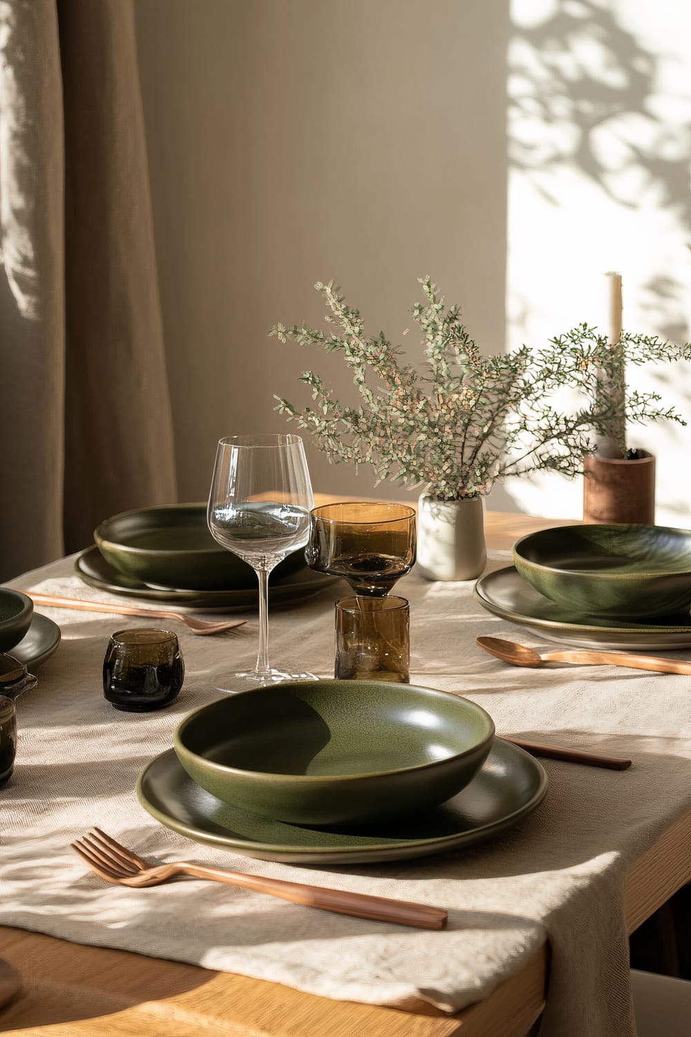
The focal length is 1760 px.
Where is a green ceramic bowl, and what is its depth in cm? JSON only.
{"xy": [334, 749], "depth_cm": 126.0}
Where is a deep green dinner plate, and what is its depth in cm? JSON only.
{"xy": [348, 844], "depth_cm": 113.4}
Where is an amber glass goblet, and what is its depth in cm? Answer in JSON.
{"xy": [363, 543], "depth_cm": 152.4}
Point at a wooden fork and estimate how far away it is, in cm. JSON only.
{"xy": [298, 893], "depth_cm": 108.1}
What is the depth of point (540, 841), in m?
1.146
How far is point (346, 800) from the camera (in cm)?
111.1
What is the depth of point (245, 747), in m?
1.249
